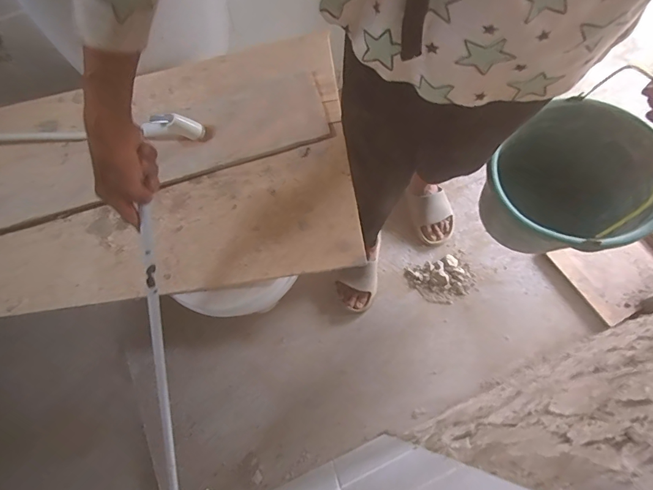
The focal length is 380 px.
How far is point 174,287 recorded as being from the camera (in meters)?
0.629

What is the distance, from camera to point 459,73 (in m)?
0.439

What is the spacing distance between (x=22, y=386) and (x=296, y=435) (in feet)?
2.417

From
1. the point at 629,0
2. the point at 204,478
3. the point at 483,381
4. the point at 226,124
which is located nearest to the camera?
the point at 629,0

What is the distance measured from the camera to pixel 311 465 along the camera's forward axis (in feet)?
2.961

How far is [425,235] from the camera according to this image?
1.113 metres

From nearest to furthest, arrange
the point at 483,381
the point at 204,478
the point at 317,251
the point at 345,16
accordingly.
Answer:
the point at 345,16, the point at 317,251, the point at 204,478, the point at 483,381

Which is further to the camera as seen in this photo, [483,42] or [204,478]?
[204,478]

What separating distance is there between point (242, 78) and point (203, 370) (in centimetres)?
69.9

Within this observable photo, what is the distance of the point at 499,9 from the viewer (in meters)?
0.361

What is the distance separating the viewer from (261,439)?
922 mm

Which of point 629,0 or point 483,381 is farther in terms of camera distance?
point 483,381

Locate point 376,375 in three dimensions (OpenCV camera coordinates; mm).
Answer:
(122, 329, 985)

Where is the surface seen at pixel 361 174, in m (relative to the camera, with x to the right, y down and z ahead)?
(0.053, -0.113, 0.618)

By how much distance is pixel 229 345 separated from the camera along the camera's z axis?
0.987 metres

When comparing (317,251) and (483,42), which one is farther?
(317,251)

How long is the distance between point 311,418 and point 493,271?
2.043 ft

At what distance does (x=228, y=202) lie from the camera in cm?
65.9

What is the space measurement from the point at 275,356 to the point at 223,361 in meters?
0.133

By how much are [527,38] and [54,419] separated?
4.081ft

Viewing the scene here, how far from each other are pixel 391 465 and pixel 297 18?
3.184 feet

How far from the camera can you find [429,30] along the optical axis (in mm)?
408

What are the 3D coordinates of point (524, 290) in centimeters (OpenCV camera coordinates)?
(52.7, 12.0, 107.3)
